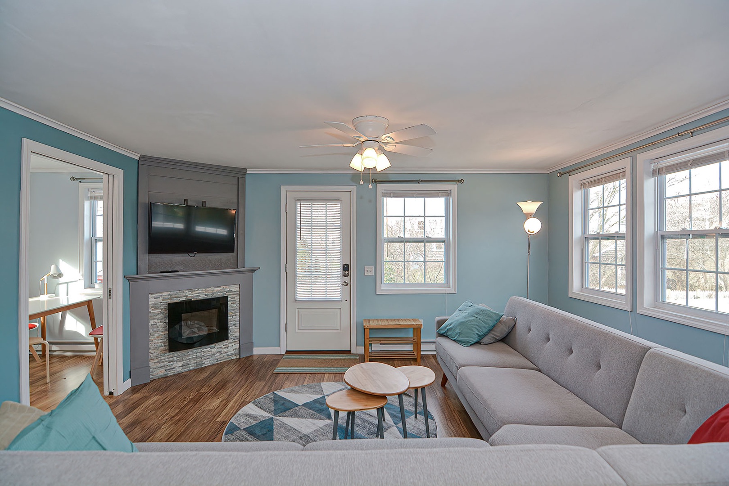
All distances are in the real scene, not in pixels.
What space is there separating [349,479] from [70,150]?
3.32m

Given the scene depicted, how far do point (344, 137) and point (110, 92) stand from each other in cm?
165

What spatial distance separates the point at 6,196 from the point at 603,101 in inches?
156

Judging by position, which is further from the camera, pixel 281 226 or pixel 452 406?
pixel 281 226

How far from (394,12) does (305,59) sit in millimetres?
558

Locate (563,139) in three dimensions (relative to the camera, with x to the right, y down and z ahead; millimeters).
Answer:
(1827, -951, 3156)

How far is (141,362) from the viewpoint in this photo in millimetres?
3480

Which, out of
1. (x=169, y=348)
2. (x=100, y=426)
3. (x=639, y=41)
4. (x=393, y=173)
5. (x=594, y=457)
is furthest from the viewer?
(x=393, y=173)

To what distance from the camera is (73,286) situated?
4359 millimetres

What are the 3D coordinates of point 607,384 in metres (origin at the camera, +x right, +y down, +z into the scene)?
(1.33, 0.77, 1.88)

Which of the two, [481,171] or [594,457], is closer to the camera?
[594,457]

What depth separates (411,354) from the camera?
165 inches

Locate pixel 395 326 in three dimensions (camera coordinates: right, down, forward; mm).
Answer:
(360, 982, 4031)

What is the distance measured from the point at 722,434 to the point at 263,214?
4.23 meters

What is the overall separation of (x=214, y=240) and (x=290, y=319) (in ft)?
4.46

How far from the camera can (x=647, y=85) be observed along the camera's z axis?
206cm

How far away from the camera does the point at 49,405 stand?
9.78 ft

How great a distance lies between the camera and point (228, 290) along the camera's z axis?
13.6 ft

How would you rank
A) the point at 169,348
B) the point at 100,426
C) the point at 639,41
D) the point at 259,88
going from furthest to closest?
the point at 169,348, the point at 259,88, the point at 639,41, the point at 100,426

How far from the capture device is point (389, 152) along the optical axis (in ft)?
11.8

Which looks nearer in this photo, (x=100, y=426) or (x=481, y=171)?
(x=100, y=426)

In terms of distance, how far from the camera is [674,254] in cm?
281

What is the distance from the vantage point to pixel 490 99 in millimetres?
2256
